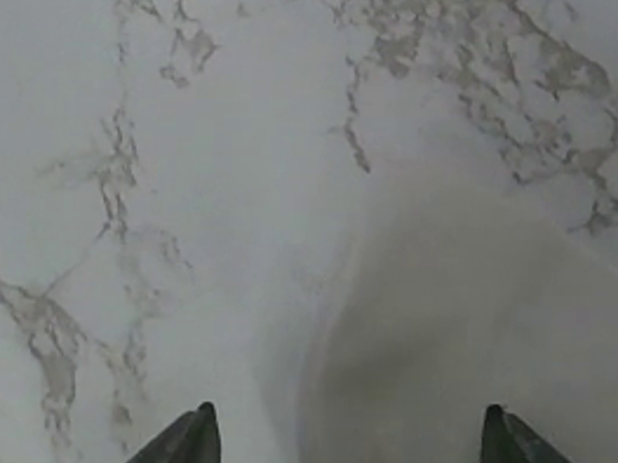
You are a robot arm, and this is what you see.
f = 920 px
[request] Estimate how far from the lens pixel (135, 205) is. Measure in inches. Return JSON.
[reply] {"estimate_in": 7.1}
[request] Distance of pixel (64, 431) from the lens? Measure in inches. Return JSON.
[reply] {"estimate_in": 7.2}
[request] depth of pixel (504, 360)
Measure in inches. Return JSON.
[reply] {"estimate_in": 6.0}
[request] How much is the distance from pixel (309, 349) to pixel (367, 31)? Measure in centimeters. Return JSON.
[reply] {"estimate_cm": 5.7}
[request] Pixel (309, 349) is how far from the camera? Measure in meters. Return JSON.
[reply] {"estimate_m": 0.165}
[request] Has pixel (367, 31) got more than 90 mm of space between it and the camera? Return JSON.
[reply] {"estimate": true}
